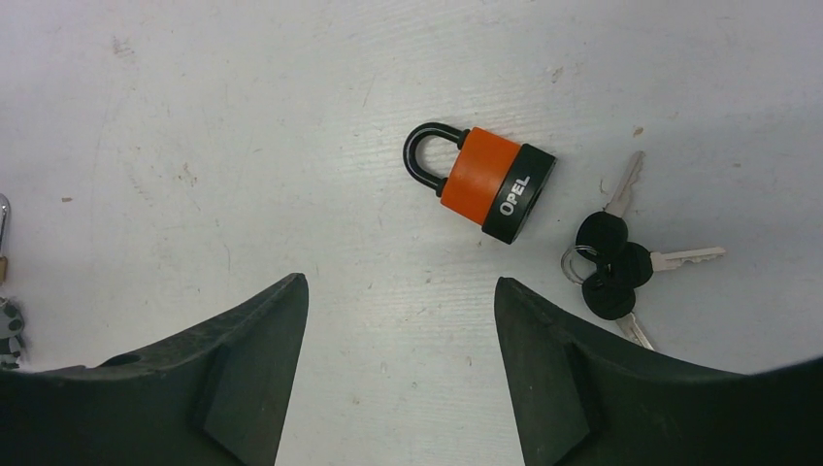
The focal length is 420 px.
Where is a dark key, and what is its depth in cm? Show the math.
Position in the image: (604, 230)
Edge pixels: (589, 259), (613, 216)
Span in pixels = sqrt((613 - 589)^2 + (259 - 216)^2) = 49 px
Physical span: about 2.3 cm
Depth = focal length * physical span / span in pixels = 420 * 2.3 / 49 = 19.7 cm
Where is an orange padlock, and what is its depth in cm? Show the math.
Position in the image: (489, 189)
Edge pixels: (452, 209), (490, 133)
Span in pixels = sqrt((490 - 452)^2 + (209 - 133)^2) = 85 px
Physical span: about 4.0 cm
Depth = focal length * physical span / span in pixels = 420 * 4.0 / 85 = 19.8 cm
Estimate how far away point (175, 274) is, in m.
0.30
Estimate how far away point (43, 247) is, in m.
0.34
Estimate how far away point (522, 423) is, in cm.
11.5
